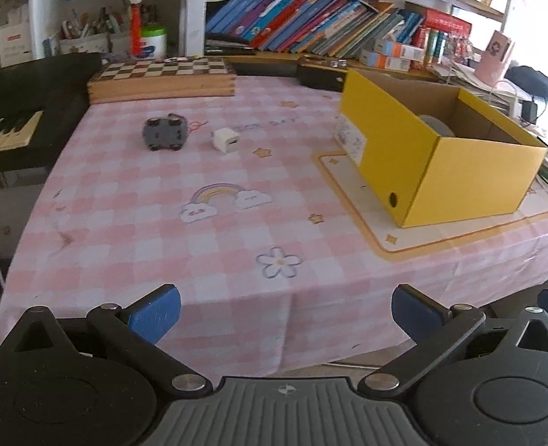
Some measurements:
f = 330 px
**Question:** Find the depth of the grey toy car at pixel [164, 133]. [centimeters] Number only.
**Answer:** 40.0

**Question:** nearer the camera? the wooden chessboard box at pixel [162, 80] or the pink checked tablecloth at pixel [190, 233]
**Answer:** pink checked tablecloth

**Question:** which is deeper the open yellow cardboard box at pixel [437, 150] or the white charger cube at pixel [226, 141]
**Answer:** white charger cube

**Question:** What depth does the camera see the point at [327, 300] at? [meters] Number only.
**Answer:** 0.290

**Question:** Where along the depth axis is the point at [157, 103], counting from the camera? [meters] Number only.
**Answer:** 0.532

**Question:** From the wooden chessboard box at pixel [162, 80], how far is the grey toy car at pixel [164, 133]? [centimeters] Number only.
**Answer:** 19.7

